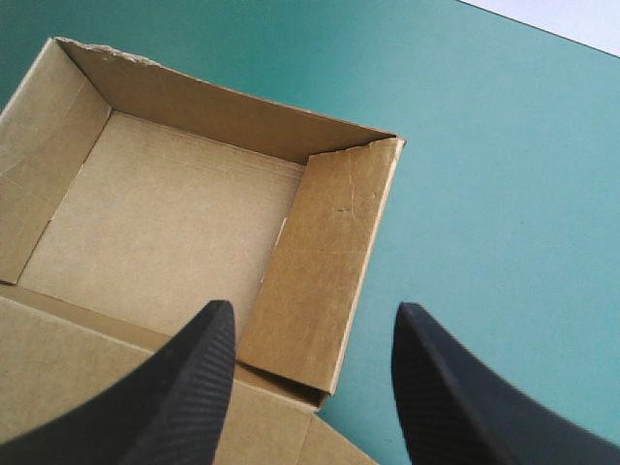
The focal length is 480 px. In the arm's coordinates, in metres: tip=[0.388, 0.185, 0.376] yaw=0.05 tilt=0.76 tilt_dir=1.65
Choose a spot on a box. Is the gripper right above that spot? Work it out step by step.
Box: pixel (162, 191)
Where the gripper would land: (316, 379)
Gap right in the picture ≈ -0.144 m
Gap up in the picture ≈ 0.165 m
Picture right, in the arm's axes = (cos(yaw), sin(yaw)) = (cos(0.05), sin(0.05)) = (0.999, 0.050)
Picture up, in the arm's axes = (-sin(yaw), cos(yaw)) = (-0.050, 0.999)
Move = gap right × picture right + gap up × picture up = -0.144 × (0.999, 0.050) + 0.165 × (-0.050, 0.999) = (-0.152, 0.158) m
New position = tip + move = (0.388, 0.185) + (-0.152, 0.158) = (0.236, 0.343) m
Distance to move = √((-0.152)² + 0.158²) = 0.219 m
Lined up (within 0.02 m)? 0.219 ≥ 0.02, so no
